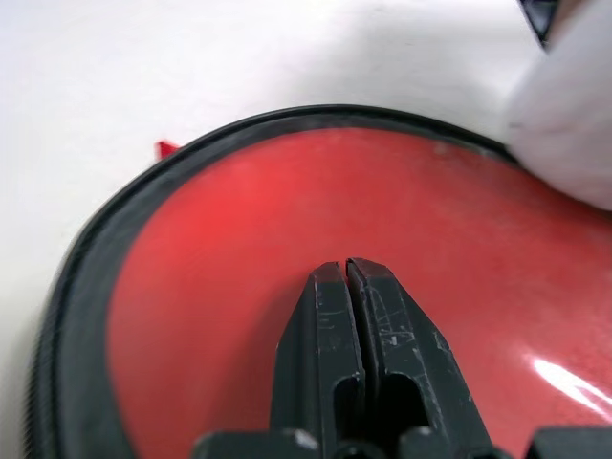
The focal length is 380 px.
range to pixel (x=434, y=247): 12.0 centimeters
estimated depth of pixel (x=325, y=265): 9.1 centimeters
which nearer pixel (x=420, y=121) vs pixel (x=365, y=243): Pixel (x=365, y=243)
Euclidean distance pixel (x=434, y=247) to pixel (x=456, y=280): 1.3 centimeters
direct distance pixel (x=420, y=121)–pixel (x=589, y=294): 8.9 centimeters
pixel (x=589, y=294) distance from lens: 11.5 centimeters
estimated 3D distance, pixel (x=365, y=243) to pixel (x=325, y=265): 3.2 centimeters
